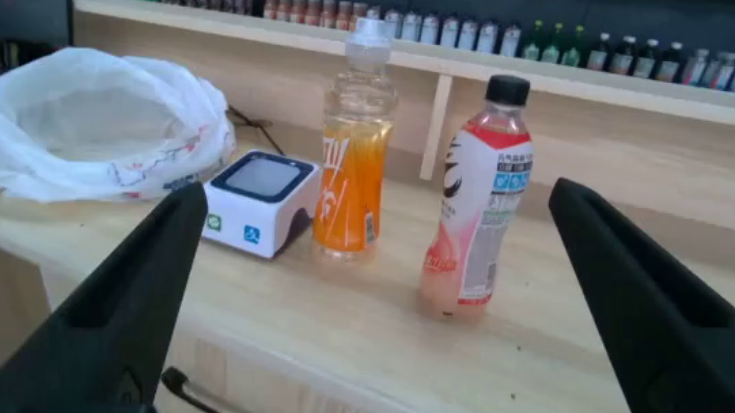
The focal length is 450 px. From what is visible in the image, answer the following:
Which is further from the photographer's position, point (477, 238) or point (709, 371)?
point (477, 238)

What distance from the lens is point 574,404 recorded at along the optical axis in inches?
13.70

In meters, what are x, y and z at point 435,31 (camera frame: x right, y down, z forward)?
(0.306, -0.793, 2.032)

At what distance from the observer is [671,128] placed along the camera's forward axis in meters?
0.61

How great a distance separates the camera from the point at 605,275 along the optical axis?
3.90 inches

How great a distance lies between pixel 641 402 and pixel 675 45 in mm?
2223

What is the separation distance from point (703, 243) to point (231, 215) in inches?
23.33

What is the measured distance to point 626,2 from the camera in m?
1.84

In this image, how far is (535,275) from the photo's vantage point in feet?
1.59

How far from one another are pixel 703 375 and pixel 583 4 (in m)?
2.20

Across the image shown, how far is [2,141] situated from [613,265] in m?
0.64

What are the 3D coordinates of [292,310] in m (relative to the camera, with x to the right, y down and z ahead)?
(-0.068, 0.095, 0.400)

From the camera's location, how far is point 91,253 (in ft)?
1.43

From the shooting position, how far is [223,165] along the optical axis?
63.5 centimetres

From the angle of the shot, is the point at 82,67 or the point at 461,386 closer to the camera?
the point at 461,386

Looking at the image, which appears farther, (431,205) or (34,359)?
(431,205)

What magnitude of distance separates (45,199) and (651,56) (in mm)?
2054

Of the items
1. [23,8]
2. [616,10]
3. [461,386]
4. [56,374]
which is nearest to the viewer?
[56,374]

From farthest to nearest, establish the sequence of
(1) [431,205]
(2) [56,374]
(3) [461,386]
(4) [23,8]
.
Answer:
(4) [23,8] → (1) [431,205] → (3) [461,386] → (2) [56,374]

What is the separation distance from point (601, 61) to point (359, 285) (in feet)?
5.86

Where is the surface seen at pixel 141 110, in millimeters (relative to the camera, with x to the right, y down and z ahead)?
(-367, -156, 704)

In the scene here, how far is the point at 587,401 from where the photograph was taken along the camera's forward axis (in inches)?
13.85

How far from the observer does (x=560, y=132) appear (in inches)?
26.43
